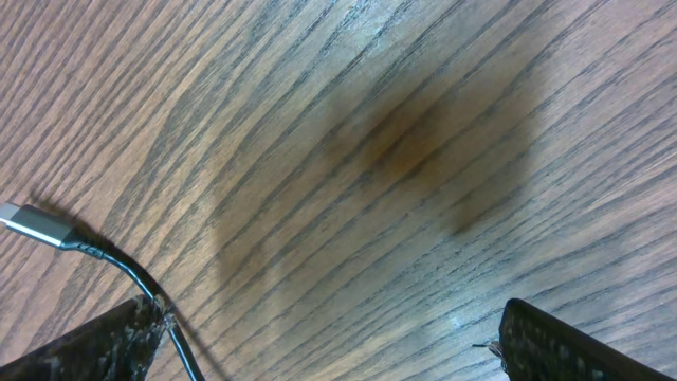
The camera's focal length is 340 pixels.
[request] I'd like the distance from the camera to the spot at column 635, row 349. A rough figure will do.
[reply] 5 inches
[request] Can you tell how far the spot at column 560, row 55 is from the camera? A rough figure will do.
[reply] 4 inches
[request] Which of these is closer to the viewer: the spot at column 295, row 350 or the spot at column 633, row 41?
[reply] the spot at column 633, row 41
